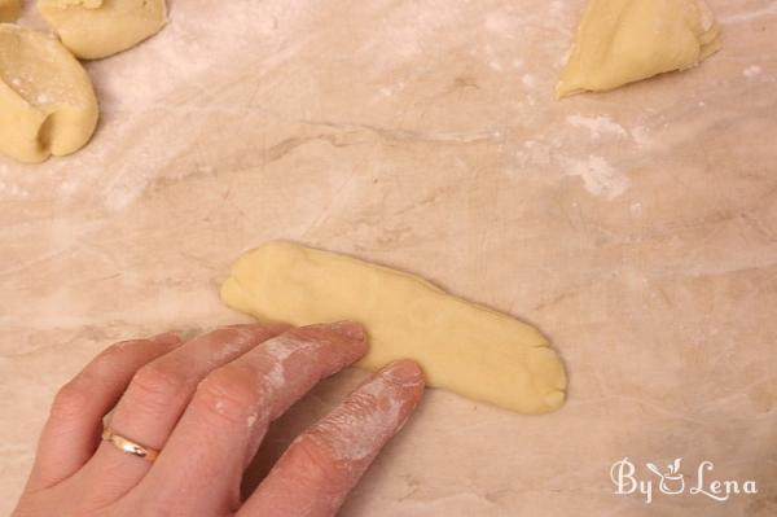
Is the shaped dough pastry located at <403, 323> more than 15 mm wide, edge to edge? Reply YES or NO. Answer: YES
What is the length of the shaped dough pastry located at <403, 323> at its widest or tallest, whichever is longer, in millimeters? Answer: Best guess, 124 mm.
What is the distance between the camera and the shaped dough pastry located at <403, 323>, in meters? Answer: About 0.394 m from the camera.
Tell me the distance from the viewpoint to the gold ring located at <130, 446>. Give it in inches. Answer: Close to 14.0 in.
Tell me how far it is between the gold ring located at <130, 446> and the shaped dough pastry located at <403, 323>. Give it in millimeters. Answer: Around 103 mm, point to point.
